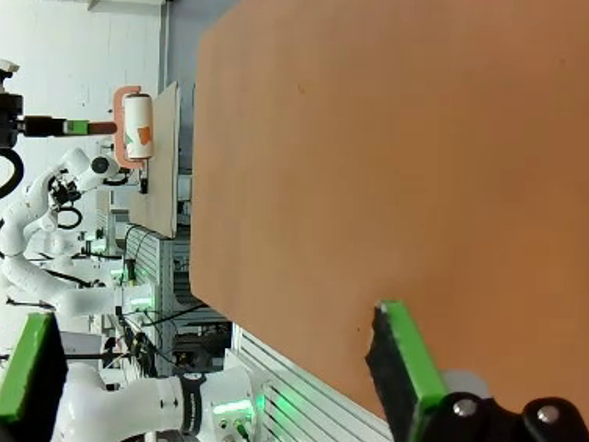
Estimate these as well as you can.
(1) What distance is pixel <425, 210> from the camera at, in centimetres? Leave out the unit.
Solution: 54.3
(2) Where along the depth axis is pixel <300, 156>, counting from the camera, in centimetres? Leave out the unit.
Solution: 82.1
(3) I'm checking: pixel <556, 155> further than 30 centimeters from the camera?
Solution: Yep
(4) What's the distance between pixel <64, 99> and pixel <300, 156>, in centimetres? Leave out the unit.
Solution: 328.2
